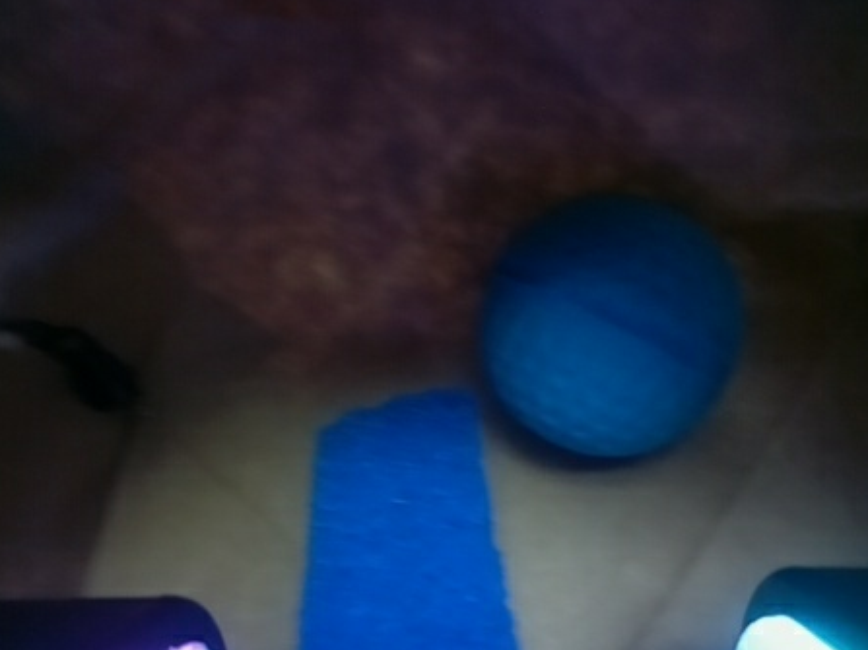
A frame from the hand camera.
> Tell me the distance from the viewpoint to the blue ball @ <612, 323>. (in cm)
8.8 centimetres
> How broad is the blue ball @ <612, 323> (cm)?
3.8 centimetres
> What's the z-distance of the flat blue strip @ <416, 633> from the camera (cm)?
7.8 centimetres
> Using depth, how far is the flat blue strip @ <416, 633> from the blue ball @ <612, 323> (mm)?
49 millimetres
